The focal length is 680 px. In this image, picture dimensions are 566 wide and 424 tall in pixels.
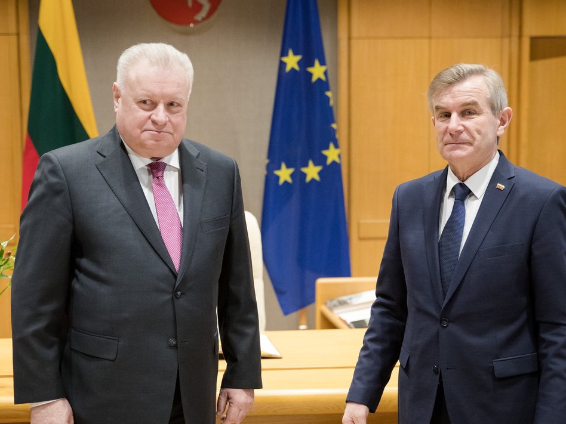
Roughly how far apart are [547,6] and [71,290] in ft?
14.4

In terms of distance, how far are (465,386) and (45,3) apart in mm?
3824

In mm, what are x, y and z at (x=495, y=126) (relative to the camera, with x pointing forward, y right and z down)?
(1722, 546, -219)

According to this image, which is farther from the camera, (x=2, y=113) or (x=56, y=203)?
(x=2, y=113)

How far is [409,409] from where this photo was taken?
1732 mm

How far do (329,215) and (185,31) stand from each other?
5.75 ft

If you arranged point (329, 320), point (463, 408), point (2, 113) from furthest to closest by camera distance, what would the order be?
1. point (2, 113)
2. point (329, 320)
3. point (463, 408)

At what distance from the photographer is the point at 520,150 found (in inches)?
197

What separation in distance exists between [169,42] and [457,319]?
3966 mm

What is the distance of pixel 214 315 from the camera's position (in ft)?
6.06

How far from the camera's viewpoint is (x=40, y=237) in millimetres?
1671

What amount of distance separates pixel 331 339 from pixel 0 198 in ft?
9.69

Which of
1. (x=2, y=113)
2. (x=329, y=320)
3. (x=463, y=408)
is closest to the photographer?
(x=463, y=408)

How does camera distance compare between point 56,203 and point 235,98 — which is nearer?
point 56,203

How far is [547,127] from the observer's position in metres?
5.15

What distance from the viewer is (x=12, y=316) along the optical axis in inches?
67.7

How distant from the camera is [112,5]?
4.99 m

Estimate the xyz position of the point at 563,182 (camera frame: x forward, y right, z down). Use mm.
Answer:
(5176, 2172, -226)

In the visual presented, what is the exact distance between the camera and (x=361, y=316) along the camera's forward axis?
3.24m

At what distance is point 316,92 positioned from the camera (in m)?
4.78

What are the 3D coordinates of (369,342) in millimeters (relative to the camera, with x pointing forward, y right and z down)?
(1900, 245, 369)

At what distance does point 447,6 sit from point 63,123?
283 cm

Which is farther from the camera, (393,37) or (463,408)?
(393,37)
